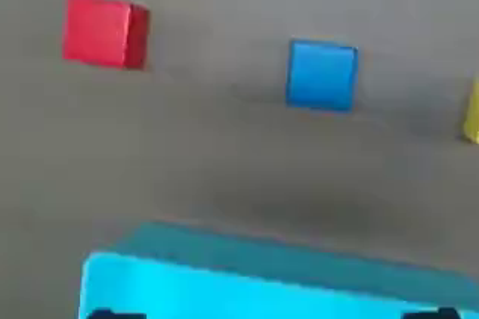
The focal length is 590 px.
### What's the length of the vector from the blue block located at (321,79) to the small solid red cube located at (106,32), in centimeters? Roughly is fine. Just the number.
16

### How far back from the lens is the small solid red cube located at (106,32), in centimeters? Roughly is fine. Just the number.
44

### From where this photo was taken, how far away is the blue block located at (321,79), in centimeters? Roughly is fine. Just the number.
44

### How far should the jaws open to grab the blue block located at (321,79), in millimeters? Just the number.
49

